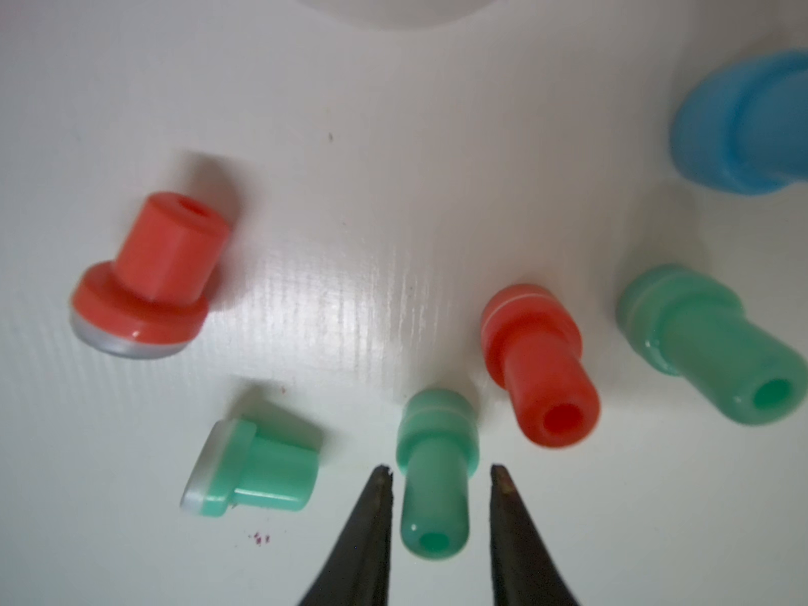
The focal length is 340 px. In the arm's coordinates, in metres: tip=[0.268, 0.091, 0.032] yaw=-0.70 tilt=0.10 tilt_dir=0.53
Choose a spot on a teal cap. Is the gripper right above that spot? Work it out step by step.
Teal cap: at (249, 470)
Where the gripper would land: (443, 490)
Gap right in the picture: about -0.059 m
Gap up in the picture: about -0.003 m
Picture right, in the arm's axes = (cos(yaw), sin(yaw)) = (cos(-0.70), sin(-0.70)) = (0.765, -0.644)
Picture up, in the arm's axes = (-sin(yaw), cos(yaw)) = (0.644, 0.765)
Move = gap right * picture right + gap up * picture up = -0.059 * (0.765, -0.644) + (-0.003) * (0.644, 0.765) = (-0.047, 0.036) m
Goal = tip + move = (0.268, 0.091) + (-0.047, 0.036) = (0.221, 0.127) m
Distance to move = sqrt((-0.047)^2 + 0.036^2) = 0.059 m
Lined up (within 0.02 m)? 0.059 >= 0.02, so no
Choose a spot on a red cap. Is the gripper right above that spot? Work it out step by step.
Red cap: at (529, 331)
Where the gripper would land: (443, 490)
Gap right in the picture: about 0.021 m
Gap up in the picture: about 0.044 m
Picture right, in the arm's axes = (cos(yaw), sin(yaw)) = (cos(-0.70), sin(-0.70)) = (0.765, -0.644)
Picture up, in the arm's axes = (-sin(yaw), cos(yaw)) = (0.644, 0.765)
Move = gap right * picture right + gap up * picture up = 0.021 * (0.765, -0.644) + 0.044 * (0.644, 0.765) = (0.044, 0.020) m
Goal = tip + move = (0.268, 0.091) + (0.044, 0.020) = (0.312, 0.111) m
Distance to move = sqrt(0.044^2 + 0.020^2) = 0.048 m
Lined up (within 0.02 m)? 0.048 >= 0.02, so no
